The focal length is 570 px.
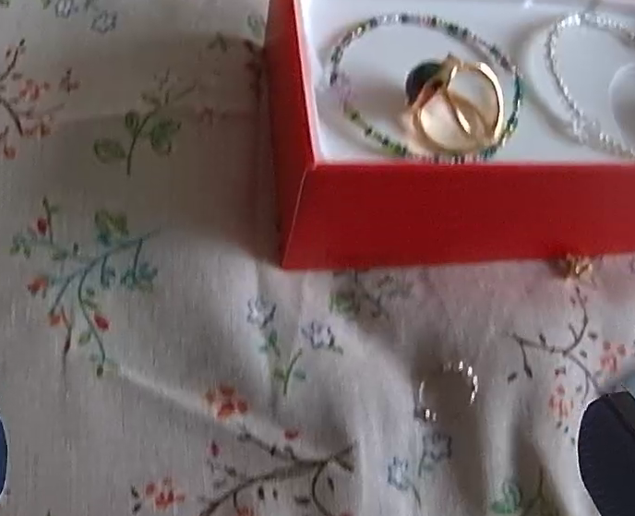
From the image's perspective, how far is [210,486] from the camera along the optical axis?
177mm

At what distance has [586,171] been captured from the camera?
0.17 m

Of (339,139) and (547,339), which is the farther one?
(547,339)

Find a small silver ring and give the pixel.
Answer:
(445, 391)

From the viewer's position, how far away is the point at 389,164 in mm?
161

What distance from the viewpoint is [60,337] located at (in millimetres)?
186

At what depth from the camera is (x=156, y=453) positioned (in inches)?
7.01

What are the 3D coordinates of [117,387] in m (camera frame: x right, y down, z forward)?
(-0.056, 0.037, 0.183)

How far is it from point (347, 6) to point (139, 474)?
156mm

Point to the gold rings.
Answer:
(457, 114)

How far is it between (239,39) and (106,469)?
155 mm

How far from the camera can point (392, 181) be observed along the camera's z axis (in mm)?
166

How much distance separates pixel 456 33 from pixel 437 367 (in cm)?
10.8

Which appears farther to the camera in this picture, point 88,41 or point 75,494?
point 88,41

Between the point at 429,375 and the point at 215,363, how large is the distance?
0.207 ft

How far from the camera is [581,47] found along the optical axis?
221 mm

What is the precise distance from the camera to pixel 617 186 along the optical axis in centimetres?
18.0

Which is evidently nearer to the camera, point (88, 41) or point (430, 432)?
point (430, 432)

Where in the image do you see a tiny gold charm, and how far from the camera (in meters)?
[574, 264], 0.220 meters

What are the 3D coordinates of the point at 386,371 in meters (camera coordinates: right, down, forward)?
(0.020, 0.034, 0.197)
